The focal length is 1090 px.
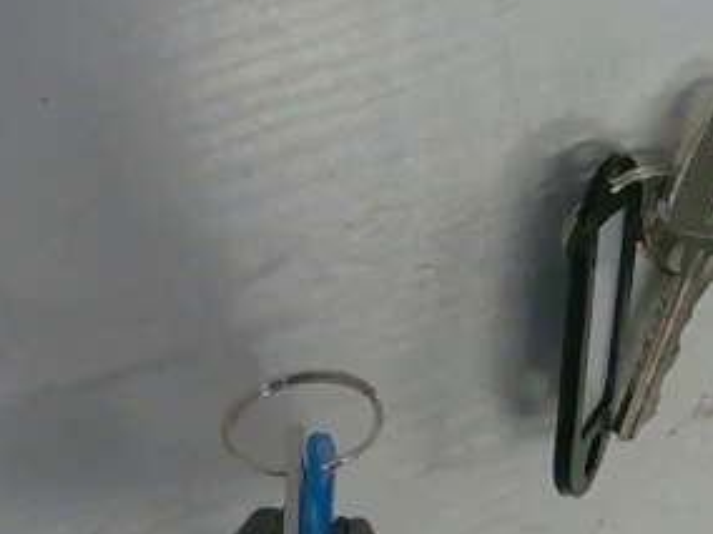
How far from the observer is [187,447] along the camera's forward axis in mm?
151

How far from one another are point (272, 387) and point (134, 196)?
0.034m

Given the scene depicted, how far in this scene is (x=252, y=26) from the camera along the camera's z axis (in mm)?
127

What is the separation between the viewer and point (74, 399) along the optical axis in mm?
142

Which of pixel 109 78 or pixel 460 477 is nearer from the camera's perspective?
pixel 109 78

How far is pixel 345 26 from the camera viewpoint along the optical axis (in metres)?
0.130

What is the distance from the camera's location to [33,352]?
138mm

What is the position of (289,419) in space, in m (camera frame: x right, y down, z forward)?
(-0.009, 0.022, 0.153)

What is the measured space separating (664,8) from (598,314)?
4.0 cm

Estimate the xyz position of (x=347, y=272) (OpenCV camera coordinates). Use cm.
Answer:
(-0.1, 0.1, 14.5)

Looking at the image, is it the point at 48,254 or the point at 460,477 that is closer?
the point at 48,254

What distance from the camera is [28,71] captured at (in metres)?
0.122

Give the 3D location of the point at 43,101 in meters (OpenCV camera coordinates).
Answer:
(-0.035, -0.018, 0.124)

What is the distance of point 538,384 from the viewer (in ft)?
0.533

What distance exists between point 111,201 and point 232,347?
2.6 cm

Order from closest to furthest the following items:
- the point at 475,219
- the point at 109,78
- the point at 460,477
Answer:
the point at 109,78 → the point at 475,219 → the point at 460,477

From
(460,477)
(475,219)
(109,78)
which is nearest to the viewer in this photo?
(109,78)

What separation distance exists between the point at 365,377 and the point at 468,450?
0.023 metres

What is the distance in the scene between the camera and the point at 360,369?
0.153 meters

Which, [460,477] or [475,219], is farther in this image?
[460,477]

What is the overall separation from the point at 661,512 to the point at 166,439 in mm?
88

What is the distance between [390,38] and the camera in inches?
5.20
